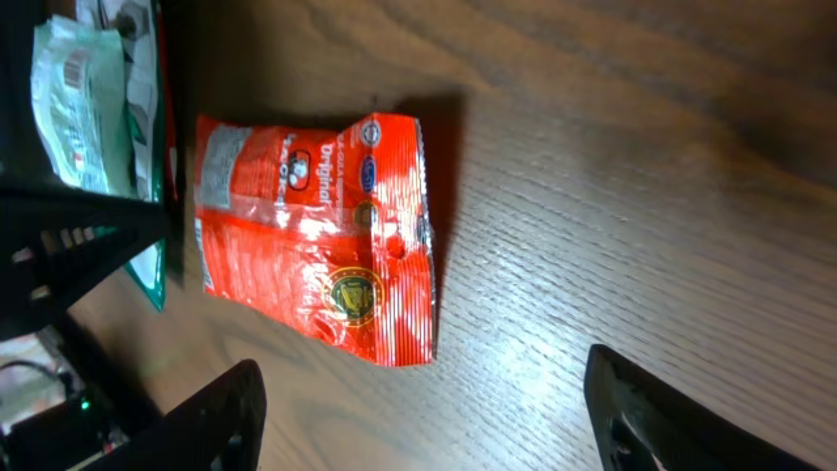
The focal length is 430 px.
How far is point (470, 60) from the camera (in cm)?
15.9
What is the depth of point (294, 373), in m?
0.27
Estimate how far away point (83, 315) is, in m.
0.48
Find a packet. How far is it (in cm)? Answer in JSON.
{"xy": [311, 223], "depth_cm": 18.4}
